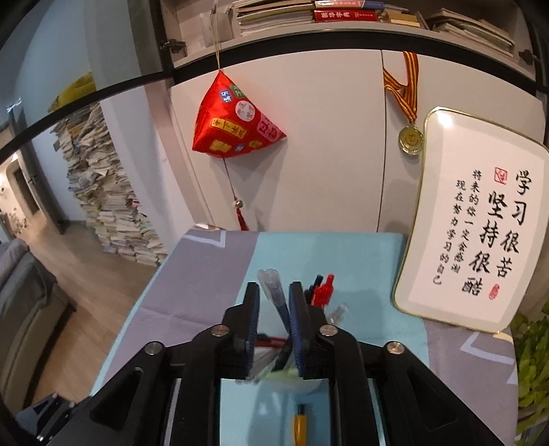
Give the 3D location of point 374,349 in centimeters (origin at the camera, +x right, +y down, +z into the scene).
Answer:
(3.7, 4.7, 6.6)

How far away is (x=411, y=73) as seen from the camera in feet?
0.99

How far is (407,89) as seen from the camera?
12.91 inches

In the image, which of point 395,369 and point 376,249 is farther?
point 376,249

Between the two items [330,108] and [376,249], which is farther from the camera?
[330,108]

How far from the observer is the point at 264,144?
465 millimetres

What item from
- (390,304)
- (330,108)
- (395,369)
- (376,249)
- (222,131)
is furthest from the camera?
(330,108)

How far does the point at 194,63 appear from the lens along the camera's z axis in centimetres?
42.5

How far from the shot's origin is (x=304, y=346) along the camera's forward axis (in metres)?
0.07

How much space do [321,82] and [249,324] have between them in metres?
0.46

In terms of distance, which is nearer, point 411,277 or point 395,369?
point 395,369

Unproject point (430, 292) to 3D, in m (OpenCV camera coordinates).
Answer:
(0.183, 0.079, 0.202)

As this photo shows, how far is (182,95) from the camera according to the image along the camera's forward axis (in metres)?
0.47

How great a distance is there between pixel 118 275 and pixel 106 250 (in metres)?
0.36

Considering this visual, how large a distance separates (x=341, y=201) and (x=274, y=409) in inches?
19.34

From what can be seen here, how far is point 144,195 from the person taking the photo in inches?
25.51

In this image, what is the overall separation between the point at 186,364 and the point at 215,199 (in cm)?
63.6

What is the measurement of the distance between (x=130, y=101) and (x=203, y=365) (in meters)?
0.65

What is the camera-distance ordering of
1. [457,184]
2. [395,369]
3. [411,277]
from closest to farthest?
[395,369], [457,184], [411,277]

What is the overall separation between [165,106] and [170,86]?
6.1cm

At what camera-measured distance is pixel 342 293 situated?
0.890ft

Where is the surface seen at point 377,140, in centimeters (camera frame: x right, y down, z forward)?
(22.8, -18.6, 42.7)

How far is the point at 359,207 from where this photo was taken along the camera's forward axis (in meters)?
0.55
